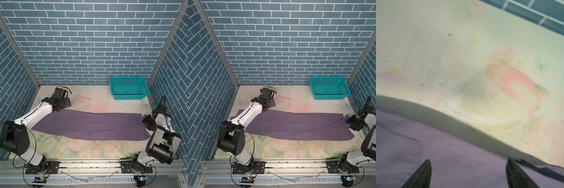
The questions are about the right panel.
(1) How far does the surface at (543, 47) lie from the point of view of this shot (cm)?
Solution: 32 cm
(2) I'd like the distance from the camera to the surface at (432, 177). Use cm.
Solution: 19 cm
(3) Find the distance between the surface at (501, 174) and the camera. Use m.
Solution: 0.22 m
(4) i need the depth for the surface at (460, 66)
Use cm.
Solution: 26 cm
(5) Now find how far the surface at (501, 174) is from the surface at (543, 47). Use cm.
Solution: 34 cm
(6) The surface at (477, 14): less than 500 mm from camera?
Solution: yes
